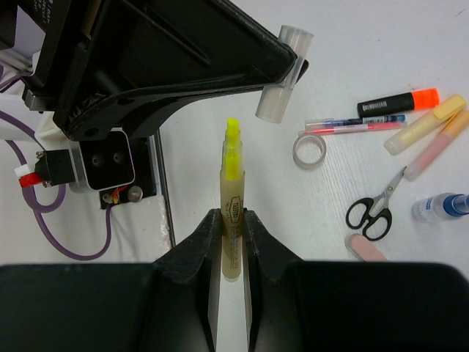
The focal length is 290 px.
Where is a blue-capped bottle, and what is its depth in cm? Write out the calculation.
Pixel: (443, 207)
Edges: (438, 194), (442, 220)
Span in pixels = sqrt((442 - 438)^2 + (220 - 194)^2) = 26 px
Real span: about 2.8 cm
Depth = focal length * real span / span in pixels = 290 * 2.8 / 26 = 31.2 cm
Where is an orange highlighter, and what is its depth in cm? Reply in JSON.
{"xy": [458, 122], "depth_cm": 38.4}
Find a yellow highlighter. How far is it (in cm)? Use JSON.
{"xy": [231, 174], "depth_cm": 11.9}
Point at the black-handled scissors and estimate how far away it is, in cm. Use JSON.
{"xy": [383, 213], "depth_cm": 40.1}
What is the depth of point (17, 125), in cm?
35.1
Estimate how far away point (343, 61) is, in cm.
45.8
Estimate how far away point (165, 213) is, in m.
0.492
